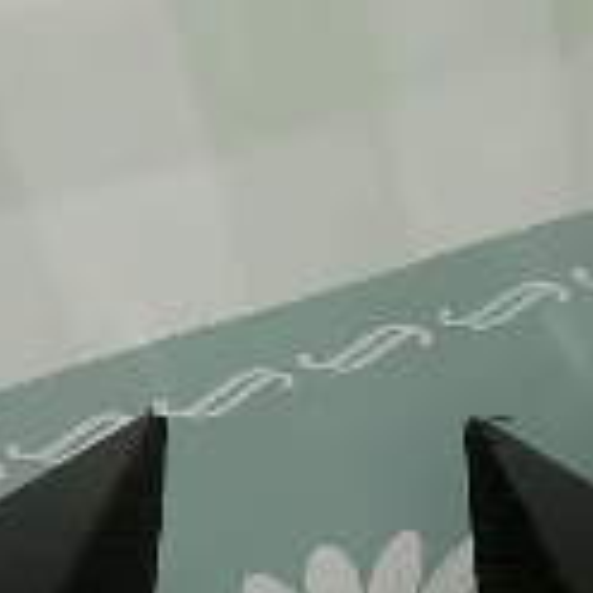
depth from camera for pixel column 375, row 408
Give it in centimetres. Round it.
28 cm
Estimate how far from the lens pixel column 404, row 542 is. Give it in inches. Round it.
12 in
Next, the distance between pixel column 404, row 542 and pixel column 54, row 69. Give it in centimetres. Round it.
15 cm
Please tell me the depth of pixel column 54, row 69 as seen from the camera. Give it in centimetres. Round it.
23 cm
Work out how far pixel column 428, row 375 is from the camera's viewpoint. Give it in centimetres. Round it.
28 cm
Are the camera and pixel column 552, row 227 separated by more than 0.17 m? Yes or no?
Yes
